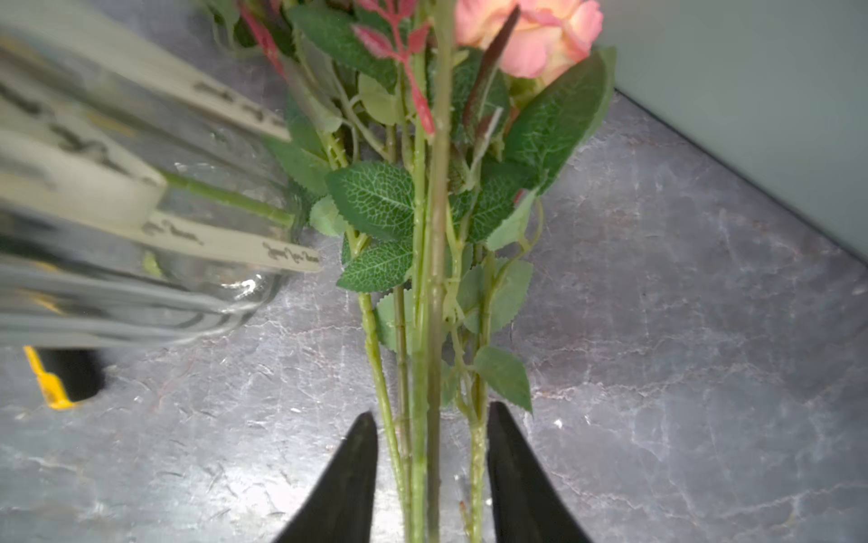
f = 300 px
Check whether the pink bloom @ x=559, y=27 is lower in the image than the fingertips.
no
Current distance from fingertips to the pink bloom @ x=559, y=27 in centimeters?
14.3 cm
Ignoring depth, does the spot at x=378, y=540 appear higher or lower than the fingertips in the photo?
lower
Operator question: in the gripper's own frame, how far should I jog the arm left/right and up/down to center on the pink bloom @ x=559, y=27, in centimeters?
4.8 cm right and 11.1 cm up
